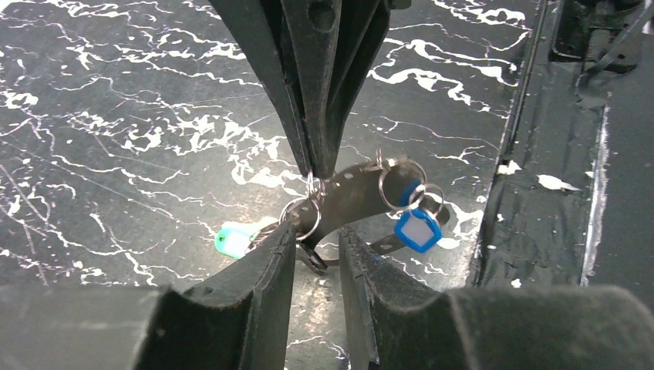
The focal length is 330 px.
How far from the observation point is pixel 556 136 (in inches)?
11.07

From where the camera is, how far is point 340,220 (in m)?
0.161

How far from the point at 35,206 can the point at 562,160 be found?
0.486m

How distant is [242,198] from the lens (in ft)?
0.972

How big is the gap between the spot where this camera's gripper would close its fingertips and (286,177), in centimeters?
15.4

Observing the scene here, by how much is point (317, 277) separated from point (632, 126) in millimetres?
286

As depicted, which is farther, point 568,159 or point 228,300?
point 568,159

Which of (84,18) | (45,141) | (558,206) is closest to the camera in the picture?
(558,206)

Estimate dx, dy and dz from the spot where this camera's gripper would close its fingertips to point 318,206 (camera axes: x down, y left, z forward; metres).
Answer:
(-0.009, -0.001, 0.014)

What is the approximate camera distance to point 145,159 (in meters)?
0.330

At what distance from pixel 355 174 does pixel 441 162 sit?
0.156 m

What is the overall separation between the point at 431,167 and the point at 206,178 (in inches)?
7.99

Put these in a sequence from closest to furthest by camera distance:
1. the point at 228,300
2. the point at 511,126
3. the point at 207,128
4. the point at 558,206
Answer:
the point at 228,300 → the point at 558,206 → the point at 511,126 → the point at 207,128

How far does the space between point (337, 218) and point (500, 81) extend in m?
0.248

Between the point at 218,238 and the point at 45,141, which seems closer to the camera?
the point at 218,238

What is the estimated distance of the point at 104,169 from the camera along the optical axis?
0.333 meters

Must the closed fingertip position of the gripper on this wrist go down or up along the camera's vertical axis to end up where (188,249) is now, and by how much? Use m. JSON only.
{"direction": "down", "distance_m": 0.034}

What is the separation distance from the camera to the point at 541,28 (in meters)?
0.330

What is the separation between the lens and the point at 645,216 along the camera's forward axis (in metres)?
0.241

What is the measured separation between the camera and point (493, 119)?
0.294 meters

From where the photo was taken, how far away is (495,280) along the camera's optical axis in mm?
240

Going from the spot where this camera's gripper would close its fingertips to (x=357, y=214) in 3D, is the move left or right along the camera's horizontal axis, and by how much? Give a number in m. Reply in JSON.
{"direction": "right", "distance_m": 0.020}

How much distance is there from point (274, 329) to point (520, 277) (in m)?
0.221

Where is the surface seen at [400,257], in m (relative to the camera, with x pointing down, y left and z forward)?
(0.053, -0.061, 0.255)

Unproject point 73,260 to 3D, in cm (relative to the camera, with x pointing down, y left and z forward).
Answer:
(6.4, 22.1, 29.4)

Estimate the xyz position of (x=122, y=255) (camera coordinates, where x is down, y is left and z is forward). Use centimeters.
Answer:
(5.9, 17.4, 28.9)

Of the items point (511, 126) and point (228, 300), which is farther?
point (511, 126)
